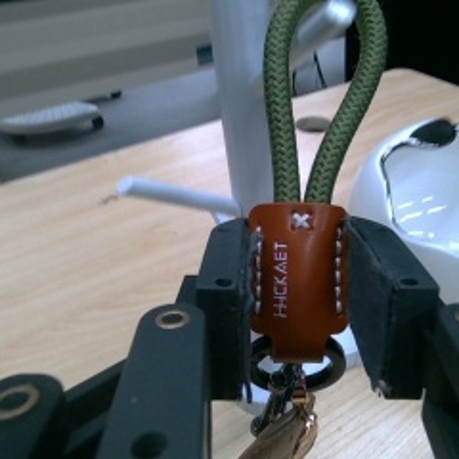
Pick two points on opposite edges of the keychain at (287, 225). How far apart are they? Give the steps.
Actual span ~ 2.4 cm
Endpoints: (248, 222), (344, 231)
Span in the image = sqrt((344 - 248)**2 + (231 - 222)**2) = 96 px
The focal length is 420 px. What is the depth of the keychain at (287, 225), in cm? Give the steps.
Depth = focal length * actual span / span in the image = 420 * 2.4 / 96 = 10.5 cm
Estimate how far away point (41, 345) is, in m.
0.29
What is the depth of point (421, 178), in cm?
30.7
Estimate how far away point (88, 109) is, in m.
2.09
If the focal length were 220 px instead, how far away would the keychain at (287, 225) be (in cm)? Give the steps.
Depth = focal length * actual span / span in the image = 220 * 2.4 / 96 = 5.5 cm
